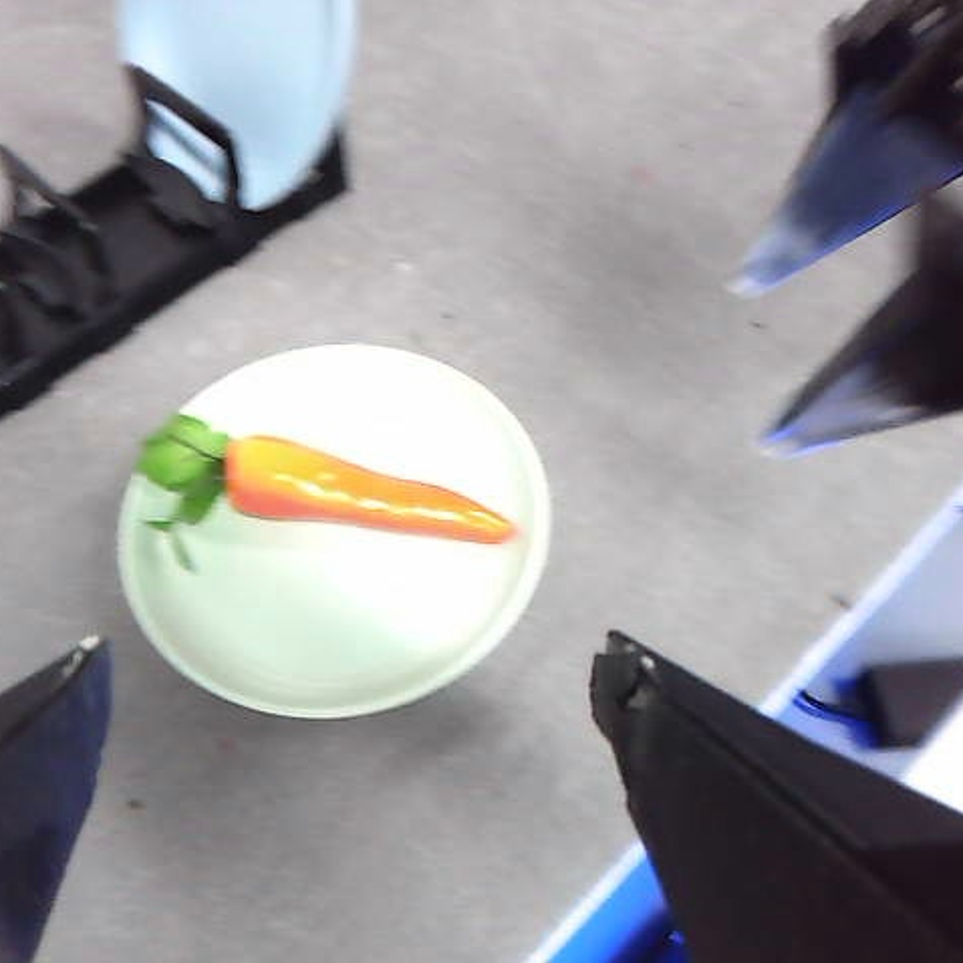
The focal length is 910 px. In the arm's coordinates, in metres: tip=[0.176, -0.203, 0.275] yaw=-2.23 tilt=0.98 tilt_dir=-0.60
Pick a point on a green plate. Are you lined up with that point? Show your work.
Green plate: pixel (333, 621)
Where the gripper would land if it went straight down: (425, 958)
Error right in the image ≈ -0.036 m
Error up in the image ≈ 0.139 m
Image right, in the arm's axes = (cos(yaw), sin(yaw)) = (cos(-2.23), sin(-2.23)) = (-0.612, -0.790)
Image up, in the arm's axes = (-sin(yaw), cos(yaw)) = (0.790, -0.612)
Move = error right · image right + error up · image up = -0.036 · (-0.612, -0.790) + 0.139 · (0.790, -0.612) = (0.132, -0.057) m
Target = tip + move = (0.176, -0.203) + (0.132, -0.057) = (0.308, -0.260) m
Length of the move = √(0.132² + (-0.057)²) = 0.144 m
Lined up (within 0.02 m)? 0.144 ≥ 0.02, so no
